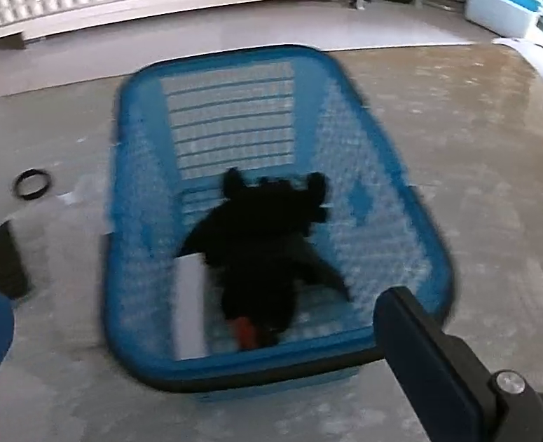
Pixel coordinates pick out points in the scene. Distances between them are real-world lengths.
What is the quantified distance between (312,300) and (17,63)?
154.1 cm

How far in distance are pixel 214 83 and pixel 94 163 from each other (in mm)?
197

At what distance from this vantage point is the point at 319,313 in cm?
32.4

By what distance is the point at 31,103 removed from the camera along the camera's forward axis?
51.0 cm

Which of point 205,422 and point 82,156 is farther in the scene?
point 82,156

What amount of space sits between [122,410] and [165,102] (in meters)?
0.239

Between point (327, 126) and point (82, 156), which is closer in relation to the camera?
point (327, 126)

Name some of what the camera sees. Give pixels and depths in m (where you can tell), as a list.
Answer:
- folded white cloth (191,309)
- basket (136,137): 0.294 m
- toy (262,250): 0.321 m

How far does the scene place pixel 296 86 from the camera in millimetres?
332

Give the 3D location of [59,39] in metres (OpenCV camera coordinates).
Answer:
(-0.819, -0.706, 1.421)

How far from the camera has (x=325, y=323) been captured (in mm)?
321

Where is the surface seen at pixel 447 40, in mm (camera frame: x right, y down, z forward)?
(689, -644, 1418)

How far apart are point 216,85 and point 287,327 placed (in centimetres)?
19.2

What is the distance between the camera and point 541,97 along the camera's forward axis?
0.519m

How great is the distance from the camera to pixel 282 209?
12.97 inches

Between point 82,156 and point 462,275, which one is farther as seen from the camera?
point 82,156

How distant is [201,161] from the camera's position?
367 millimetres

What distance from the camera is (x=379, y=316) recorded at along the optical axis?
0.110 metres
